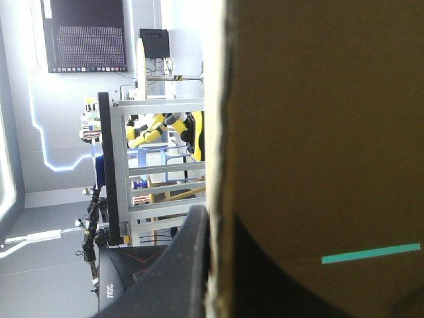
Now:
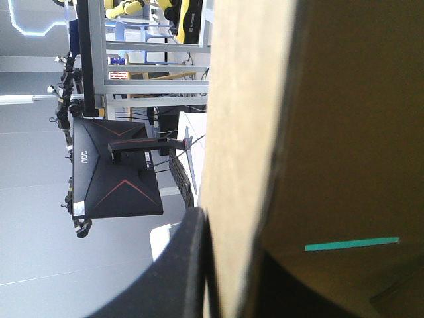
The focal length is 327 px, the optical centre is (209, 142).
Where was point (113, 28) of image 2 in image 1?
[135, 154]
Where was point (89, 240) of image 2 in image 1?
out of view
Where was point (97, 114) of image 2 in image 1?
[122, 242]
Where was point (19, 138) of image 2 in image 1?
[45, 274]
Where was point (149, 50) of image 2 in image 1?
[169, 170]
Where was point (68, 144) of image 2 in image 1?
[94, 277]
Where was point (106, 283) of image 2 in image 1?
out of view
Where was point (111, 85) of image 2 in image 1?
[135, 211]
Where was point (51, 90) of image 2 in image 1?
[78, 223]
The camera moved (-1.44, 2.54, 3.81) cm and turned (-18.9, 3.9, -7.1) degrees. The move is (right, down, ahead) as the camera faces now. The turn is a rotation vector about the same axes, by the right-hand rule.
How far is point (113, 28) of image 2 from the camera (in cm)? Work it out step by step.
In image 1: (135, 154)
Lens distortion: small
Corrected for the turn = (135, 154) rotated by (18.9, -3.9, 7.1) degrees = (113, 31)
Disparity in y = 31 - 28 = 3 px, too small to triangulate
Depth ≈ 476.6 cm
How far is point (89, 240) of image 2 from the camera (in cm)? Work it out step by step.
In image 1: out of view, so can't triangulate
Depth ≈ 299.5 cm
